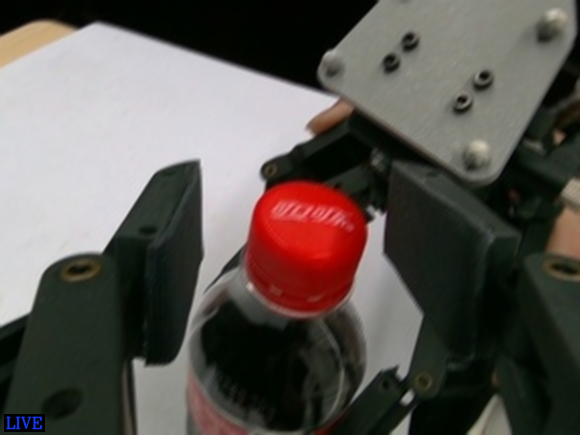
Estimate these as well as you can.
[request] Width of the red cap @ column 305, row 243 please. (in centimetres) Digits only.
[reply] 2.9
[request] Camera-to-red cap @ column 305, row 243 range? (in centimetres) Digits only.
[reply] 11.1
